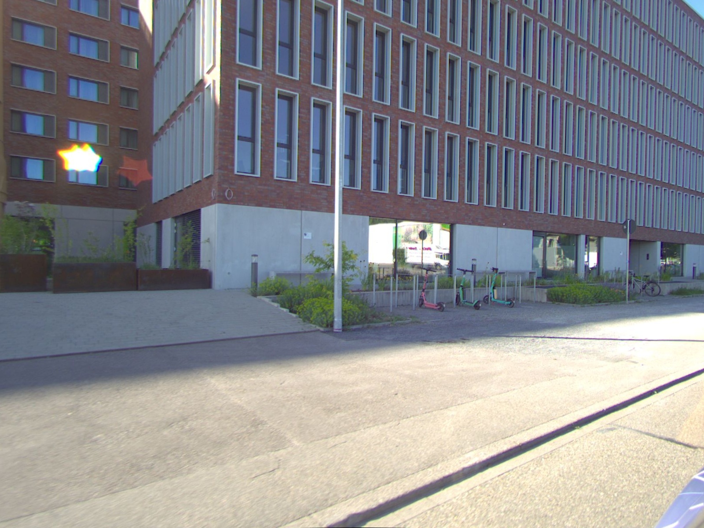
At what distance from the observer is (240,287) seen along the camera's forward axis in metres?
13.9

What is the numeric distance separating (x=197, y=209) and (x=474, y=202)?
12105mm

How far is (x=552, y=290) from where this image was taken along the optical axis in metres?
16.0

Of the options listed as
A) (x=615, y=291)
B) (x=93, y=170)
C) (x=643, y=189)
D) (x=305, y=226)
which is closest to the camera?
(x=305, y=226)

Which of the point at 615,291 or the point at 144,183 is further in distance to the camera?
the point at 144,183

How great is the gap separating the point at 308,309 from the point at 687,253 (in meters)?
37.8

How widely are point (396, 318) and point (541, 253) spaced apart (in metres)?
16.5

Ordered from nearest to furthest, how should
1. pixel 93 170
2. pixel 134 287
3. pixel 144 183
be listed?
pixel 134 287 → pixel 144 183 → pixel 93 170

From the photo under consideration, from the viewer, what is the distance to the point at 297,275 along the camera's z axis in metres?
15.2

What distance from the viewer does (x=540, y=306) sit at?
14.2m

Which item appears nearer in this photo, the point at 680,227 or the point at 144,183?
the point at 144,183

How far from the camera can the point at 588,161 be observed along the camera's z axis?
25688mm

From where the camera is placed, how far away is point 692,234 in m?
34.7

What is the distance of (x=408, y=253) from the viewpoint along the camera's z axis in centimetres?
2260

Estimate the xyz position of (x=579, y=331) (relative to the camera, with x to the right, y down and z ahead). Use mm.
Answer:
(4974, 1425, 9511)

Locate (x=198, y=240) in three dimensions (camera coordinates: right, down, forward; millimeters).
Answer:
(-5555, -826, 15821)

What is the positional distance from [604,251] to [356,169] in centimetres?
1913

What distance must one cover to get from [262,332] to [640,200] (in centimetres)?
3074

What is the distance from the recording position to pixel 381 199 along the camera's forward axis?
17.1 meters

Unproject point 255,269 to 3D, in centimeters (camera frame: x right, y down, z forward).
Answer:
(-315, 18, 1436)

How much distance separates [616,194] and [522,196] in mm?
10229

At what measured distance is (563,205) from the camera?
24354 millimetres

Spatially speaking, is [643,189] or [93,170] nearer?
[643,189]
